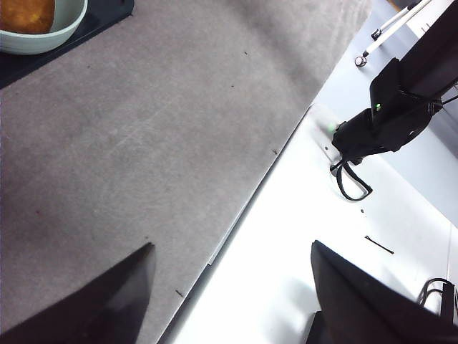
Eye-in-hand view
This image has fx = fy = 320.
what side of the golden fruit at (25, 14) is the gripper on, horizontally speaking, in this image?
right

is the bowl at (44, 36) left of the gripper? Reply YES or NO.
YES

